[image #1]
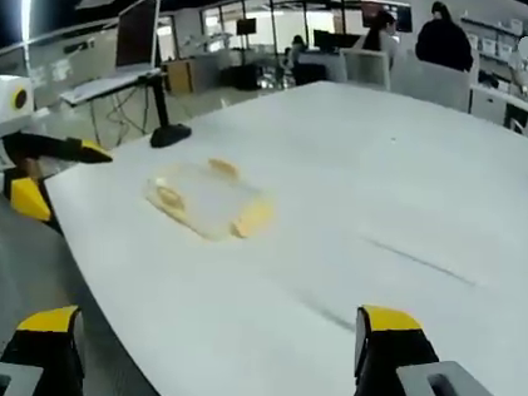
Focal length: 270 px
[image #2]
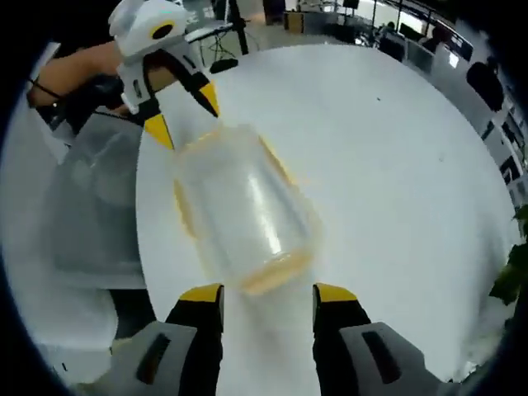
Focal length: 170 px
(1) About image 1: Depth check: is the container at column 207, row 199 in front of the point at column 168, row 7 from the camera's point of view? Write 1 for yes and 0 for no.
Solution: 1
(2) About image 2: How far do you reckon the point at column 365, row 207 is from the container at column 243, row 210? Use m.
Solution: Approx. 0.17 m.
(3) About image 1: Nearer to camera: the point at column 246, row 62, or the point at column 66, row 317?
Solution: The point at column 66, row 317.
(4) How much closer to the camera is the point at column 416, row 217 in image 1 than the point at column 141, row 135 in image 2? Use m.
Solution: 0.05 m.
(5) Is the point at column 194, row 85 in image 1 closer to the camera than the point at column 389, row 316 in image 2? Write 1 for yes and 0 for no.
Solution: 0
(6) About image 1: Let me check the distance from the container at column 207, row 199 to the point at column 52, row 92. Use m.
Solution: Approx. 5.73 m.
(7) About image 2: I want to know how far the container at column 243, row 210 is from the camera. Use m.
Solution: Approx. 0.24 m.
